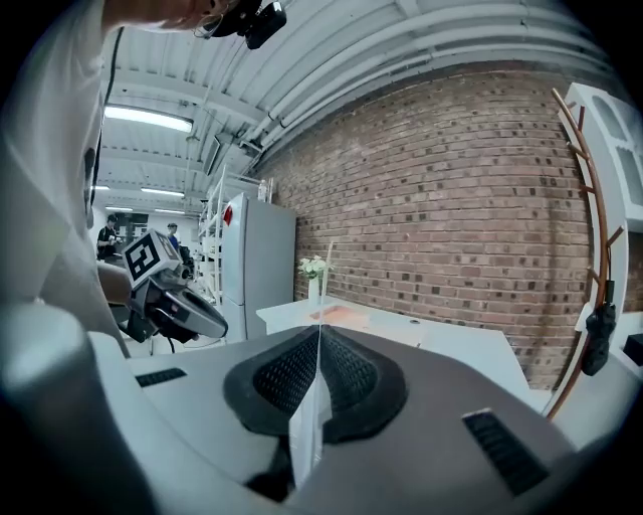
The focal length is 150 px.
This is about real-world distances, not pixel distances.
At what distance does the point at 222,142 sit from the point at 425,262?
287.8cm

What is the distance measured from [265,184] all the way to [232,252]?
0.678m

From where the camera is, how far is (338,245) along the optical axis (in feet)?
3.948

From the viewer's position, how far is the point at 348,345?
7.7 centimetres

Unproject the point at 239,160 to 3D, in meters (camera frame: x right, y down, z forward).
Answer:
(-1.411, -1.583, 2.176)

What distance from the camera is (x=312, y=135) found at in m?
1.462

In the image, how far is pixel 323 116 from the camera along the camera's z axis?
1.353m

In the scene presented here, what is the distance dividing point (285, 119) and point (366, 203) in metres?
1.362

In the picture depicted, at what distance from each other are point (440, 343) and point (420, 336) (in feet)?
0.319

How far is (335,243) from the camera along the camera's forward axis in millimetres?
1226

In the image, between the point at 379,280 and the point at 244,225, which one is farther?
the point at 244,225

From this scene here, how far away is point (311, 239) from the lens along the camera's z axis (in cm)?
140.9

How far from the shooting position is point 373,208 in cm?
100.7

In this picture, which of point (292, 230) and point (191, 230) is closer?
point (292, 230)

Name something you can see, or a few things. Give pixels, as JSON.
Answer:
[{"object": "sheet", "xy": [324, 283]}]

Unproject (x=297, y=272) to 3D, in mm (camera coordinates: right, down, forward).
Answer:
(-246, 197, 1522)

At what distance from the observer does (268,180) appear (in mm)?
2085

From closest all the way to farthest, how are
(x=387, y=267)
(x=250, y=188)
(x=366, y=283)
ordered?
(x=387, y=267), (x=366, y=283), (x=250, y=188)
